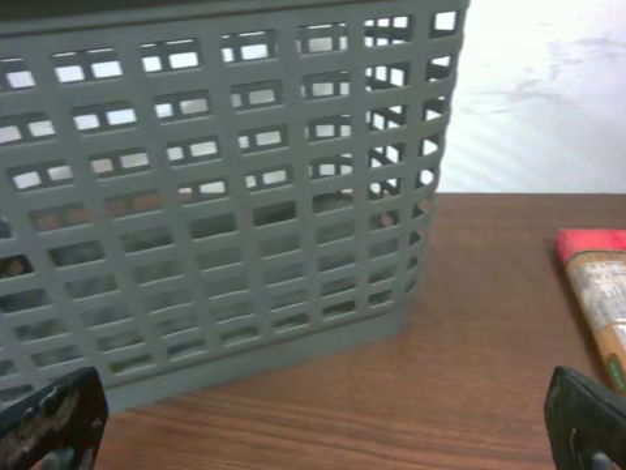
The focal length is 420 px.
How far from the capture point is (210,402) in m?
0.314

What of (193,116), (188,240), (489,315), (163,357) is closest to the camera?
(193,116)

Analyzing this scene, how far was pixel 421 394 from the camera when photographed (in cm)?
29.9

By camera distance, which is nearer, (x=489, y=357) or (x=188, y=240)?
(x=188, y=240)

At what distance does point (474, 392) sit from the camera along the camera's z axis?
0.297 meters

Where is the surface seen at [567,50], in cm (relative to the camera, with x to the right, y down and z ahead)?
(30.1, -21.8, 48.4)

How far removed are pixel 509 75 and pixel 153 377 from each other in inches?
20.02

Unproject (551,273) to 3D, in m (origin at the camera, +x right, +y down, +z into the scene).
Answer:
(0.236, 0.038, 0.408)

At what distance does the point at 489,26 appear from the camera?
49.1cm

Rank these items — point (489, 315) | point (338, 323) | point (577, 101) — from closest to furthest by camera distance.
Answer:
point (338, 323)
point (489, 315)
point (577, 101)

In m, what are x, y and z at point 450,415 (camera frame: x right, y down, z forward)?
(0.093, 0.122, 0.282)

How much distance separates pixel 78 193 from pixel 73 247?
37 millimetres

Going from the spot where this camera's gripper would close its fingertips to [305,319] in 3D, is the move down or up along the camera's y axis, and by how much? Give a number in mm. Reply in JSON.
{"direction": "down", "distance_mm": 27}

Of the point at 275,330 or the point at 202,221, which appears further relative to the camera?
the point at 275,330

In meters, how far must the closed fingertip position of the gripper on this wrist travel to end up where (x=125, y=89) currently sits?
0.164

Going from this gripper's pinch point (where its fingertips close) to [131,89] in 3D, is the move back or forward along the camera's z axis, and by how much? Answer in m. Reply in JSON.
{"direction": "forward", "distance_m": 0.097}

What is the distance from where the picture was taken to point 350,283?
0.304 meters

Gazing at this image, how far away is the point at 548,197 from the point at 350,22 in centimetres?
46.8

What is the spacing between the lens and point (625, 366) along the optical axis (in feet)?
0.906

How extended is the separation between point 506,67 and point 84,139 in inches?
19.26

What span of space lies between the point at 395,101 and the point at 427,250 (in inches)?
5.11

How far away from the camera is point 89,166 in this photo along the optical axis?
0.678 feet

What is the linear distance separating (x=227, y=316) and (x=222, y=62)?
0.532 feet

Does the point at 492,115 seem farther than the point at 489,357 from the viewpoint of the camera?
Yes

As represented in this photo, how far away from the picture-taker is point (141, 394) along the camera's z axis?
30.7 cm

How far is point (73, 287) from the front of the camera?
248mm

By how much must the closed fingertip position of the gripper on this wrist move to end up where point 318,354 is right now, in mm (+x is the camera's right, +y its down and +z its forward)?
(1, 61, 244)
